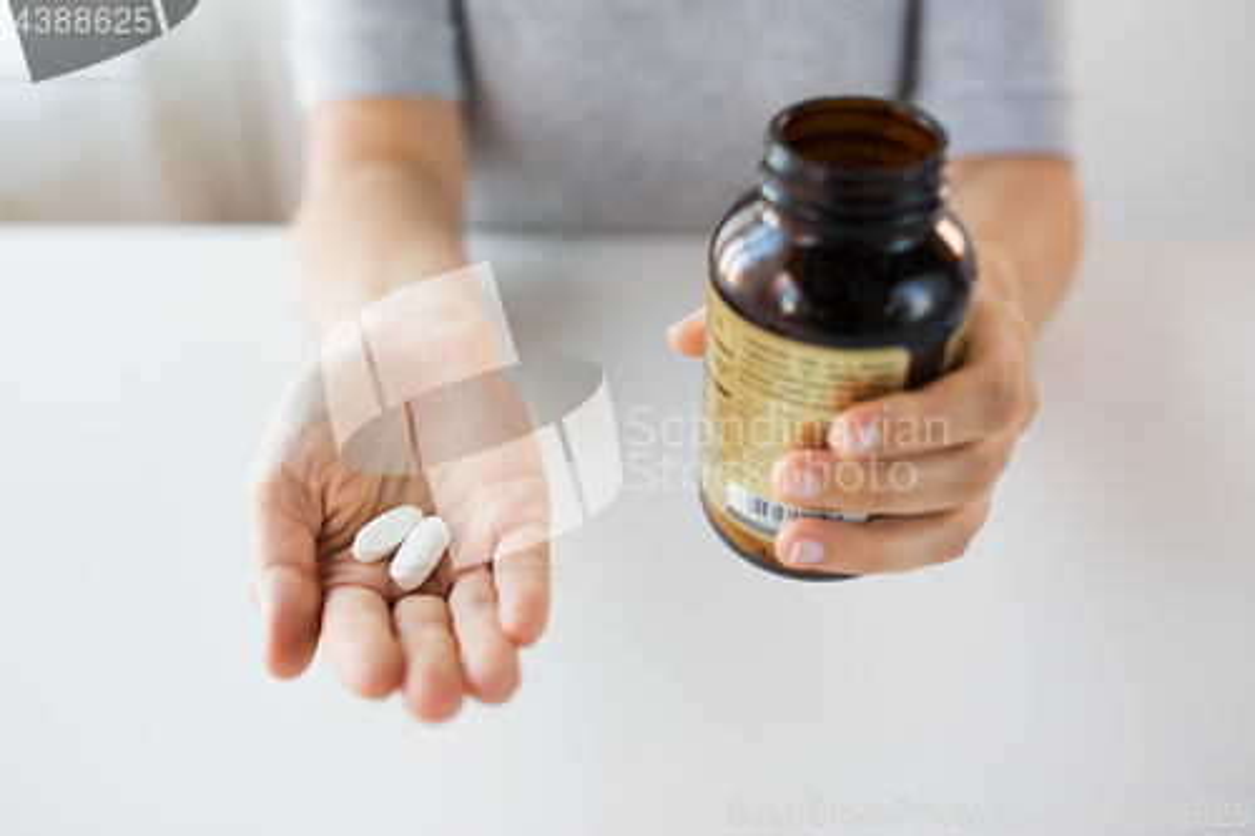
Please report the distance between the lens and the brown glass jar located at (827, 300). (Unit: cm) Roughly 37.1 cm from the viewpoint.
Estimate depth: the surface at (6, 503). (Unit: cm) That's 53.6 cm.
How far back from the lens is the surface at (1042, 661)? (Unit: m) Roughly 0.479 m from the viewpoint.
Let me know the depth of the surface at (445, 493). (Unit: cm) Close to 48.0 cm.
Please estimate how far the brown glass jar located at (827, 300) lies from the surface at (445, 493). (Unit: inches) I'd say 6.7 in.
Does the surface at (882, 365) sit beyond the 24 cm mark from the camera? yes
